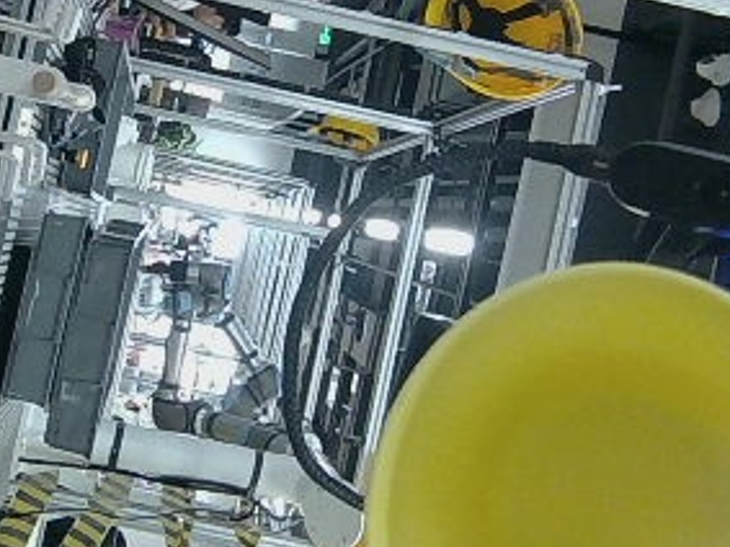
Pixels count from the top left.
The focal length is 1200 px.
Estimate the camera's range to point column 540, row 305. It's 21 cm away.
What's the spatial distance between point column 506, row 545 and point column 442, row 468? Looks like 2 cm.
Depth of point column 442, row 468 from the viewer? 21 cm.
